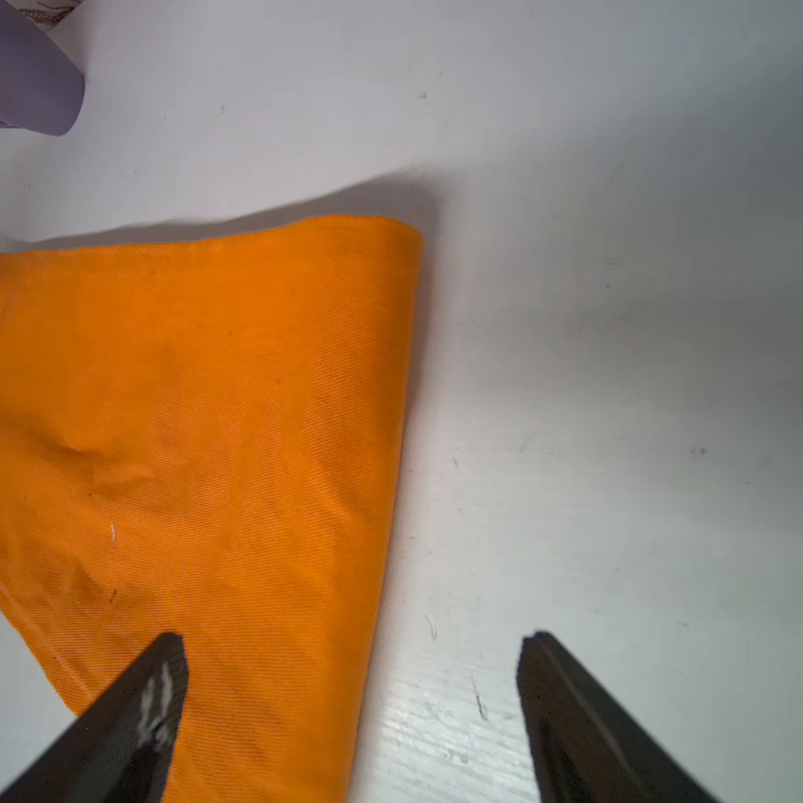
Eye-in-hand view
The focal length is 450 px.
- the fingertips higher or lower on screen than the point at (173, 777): higher
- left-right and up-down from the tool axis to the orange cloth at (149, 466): left by 12.3 centimetres, down by 6.9 centimetres
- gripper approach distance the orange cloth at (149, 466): 16.4 centimetres
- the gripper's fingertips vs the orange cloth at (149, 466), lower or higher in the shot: lower
